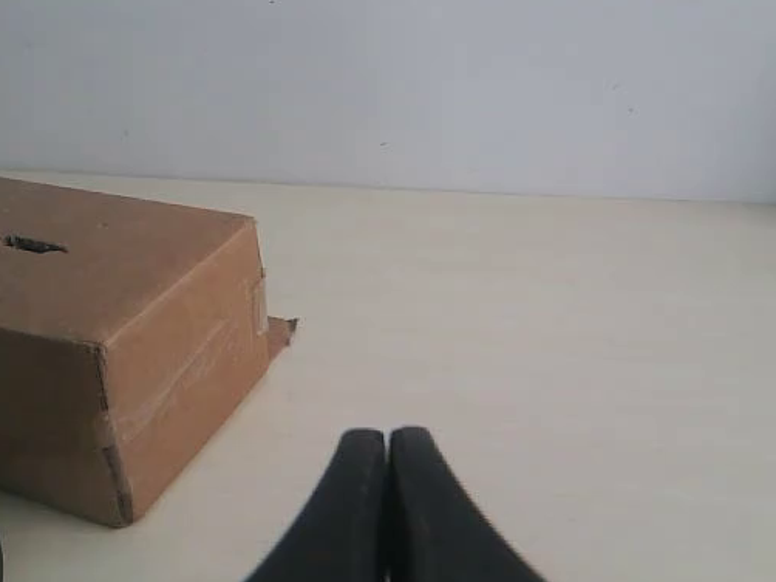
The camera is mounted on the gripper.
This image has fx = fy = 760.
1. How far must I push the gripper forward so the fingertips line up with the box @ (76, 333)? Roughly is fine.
8 inches.
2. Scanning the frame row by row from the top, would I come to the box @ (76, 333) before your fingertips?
Yes.
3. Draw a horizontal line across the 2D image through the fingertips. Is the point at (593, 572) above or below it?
Below.
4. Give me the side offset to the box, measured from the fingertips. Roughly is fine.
Left 5 inches.
